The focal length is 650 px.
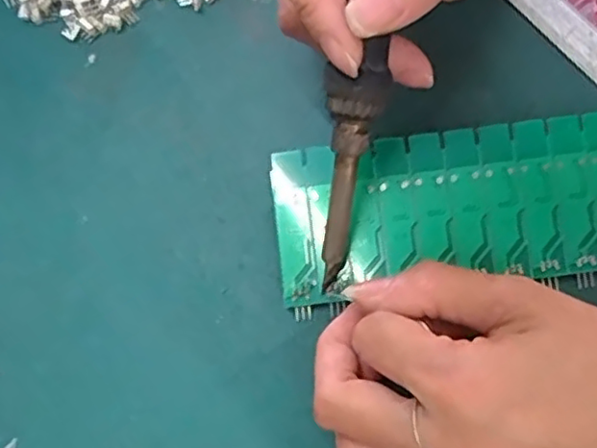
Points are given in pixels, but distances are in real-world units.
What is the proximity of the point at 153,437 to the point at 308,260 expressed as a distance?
3.57 inches

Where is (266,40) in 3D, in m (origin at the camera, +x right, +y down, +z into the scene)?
(-0.013, -0.082, 0.301)

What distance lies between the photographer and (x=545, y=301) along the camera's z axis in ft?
0.655

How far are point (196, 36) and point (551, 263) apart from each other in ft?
0.615

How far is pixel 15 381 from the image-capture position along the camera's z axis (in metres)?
0.264

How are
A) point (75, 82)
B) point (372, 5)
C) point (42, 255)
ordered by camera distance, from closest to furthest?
point (372, 5) < point (42, 255) < point (75, 82)

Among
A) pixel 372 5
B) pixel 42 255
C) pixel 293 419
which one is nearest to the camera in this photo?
pixel 372 5

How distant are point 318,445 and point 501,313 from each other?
8.7 cm

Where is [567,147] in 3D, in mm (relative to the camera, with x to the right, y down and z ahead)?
(108, -30, 253)

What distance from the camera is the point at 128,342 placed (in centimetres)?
26.4

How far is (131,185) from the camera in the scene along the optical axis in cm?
28.4

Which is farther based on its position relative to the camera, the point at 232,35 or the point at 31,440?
the point at 232,35

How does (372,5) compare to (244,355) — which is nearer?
(372,5)

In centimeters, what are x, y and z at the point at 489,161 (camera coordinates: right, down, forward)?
(7.7, -2.5, 25.6)

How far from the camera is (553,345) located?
18.4cm

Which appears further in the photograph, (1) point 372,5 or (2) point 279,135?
(2) point 279,135

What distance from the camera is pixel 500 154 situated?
0.842ft

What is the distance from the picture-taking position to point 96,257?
27.8 centimetres

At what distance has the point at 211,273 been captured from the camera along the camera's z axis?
0.269 metres

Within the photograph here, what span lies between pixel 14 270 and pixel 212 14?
144mm

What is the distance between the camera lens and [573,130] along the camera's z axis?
25.4 centimetres

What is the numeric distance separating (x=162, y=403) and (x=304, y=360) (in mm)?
57

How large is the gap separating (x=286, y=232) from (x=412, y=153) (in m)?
0.060
